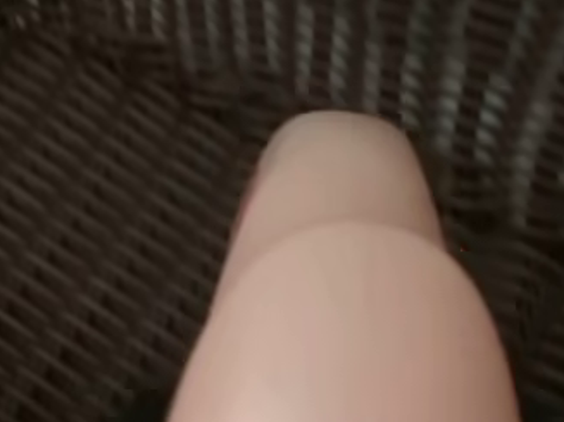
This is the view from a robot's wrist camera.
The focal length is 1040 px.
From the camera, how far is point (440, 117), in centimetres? 25.2 centimetres.
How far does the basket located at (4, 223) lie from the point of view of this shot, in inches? 11.0 inches.
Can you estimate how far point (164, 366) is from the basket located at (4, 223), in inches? 2.5 inches.
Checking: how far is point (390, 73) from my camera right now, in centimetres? 24.8 centimetres.
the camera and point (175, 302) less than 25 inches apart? Yes.
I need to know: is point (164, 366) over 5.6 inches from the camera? Yes.
